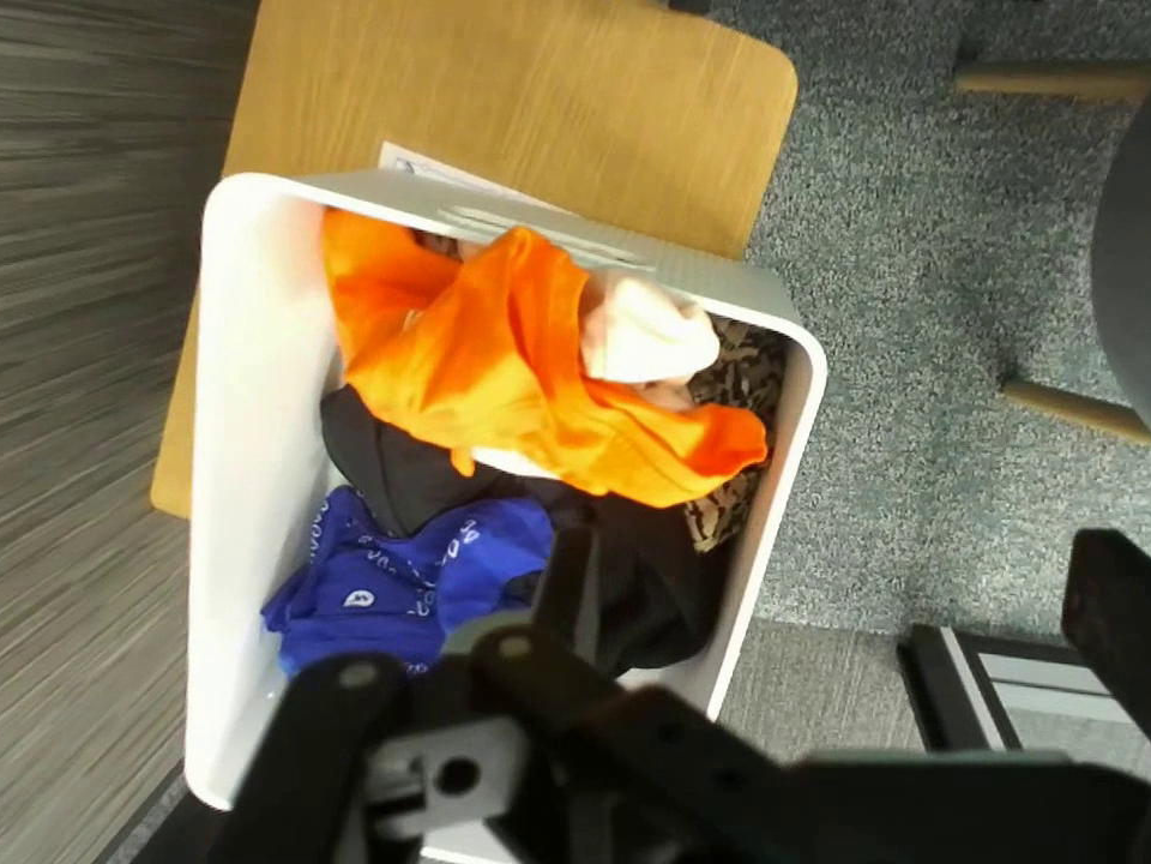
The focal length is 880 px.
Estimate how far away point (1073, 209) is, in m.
1.138
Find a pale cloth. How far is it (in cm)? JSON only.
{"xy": [648, 337], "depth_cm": 36.5}
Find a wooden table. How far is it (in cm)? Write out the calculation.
Location: (547, 109)
Endpoints: (251, 55), (781, 143)
Apparent size = √((781 - 251)² + (143 - 55)²) = 537 px
Actual size ≈ 32.4 cm
Depth = focal length × actual size / apparent size = 880 × 32.4 / 537 = 53.1 cm
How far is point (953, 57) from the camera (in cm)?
109.0
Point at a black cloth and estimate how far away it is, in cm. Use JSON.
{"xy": [640, 588], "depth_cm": 50.0}
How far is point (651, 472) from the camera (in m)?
0.390
